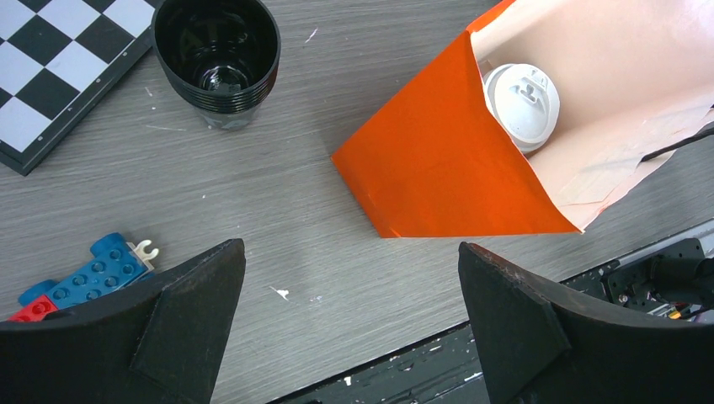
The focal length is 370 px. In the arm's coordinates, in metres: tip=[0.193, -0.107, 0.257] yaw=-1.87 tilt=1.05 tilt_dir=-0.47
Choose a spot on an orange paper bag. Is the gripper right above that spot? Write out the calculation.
Orange paper bag: at (439, 176)
Spot straight below the gripper: (286, 255)
Error right in the picture ≈ 0.080 m
Error up in the picture ≈ 0.051 m
Picture right, in the arm's axes = (cos(yaw), sin(yaw)) = (cos(-1.87), sin(-1.87)) = (-0.295, -0.956)
Picture up, in the arm's axes = (-sin(yaw), cos(yaw)) = (0.956, -0.295)
Move = error right × picture right + error up × picture up = 0.080 × (-0.295, -0.956) + 0.051 × (0.956, -0.295) = (0.025, -0.092) m
New position = tip + move = (0.193, -0.107) + (0.025, -0.092) = (0.218, -0.199) m
Distance to move = √(0.025² + (-0.092)²) = 0.095 m
Lined up (within 0.02 m)? 0.095 ≥ 0.02, so no
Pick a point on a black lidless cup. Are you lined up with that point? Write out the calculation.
Black lidless cup: at (216, 35)
Spot straight below the gripper: (286, 255)
Error right in the picture ≈ -0.076 m
Error up in the picture ≈ 0.188 m
Picture right, in the arm's axes = (cos(yaw), sin(yaw)) = (cos(-1.87), sin(-1.87)) = (-0.295, -0.956)
Picture up, in the arm's axes = (-sin(yaw), cos(yaw)) = (0.956, -0.295)
Move = error right × picture right + error up × picture up = -0.076 × (-0.295, -0.956) + 0.188 × (0.956, -0.295) = (0.202, 0.017) m
New position = tip + move = (0.193, -0.107) + (0.202, 0.017) = (0.395, -0.090) m
Distance to move = √(0.202² + 0.017²) = 0.203 m
Lined up (within 0.02 m)? 0.203 ≥ 0.02, so no
